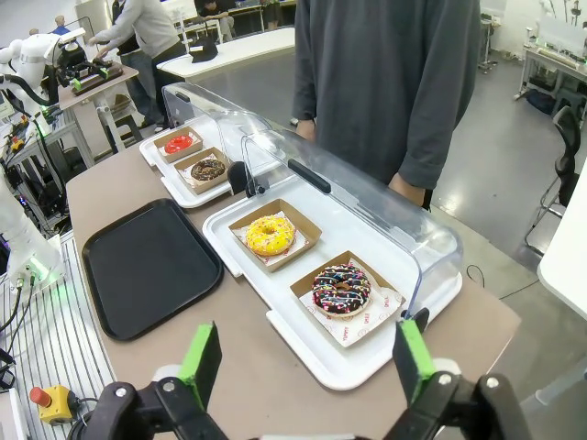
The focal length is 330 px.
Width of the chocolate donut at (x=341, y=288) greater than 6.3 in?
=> Nope.
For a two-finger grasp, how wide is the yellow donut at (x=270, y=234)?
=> 3.6 in.
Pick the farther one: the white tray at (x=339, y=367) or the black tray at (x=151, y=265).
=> The black tray.
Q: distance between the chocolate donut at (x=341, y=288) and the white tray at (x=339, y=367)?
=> 4.8 in.
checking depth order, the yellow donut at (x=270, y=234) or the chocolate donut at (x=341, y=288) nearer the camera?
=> The chocolate donut.
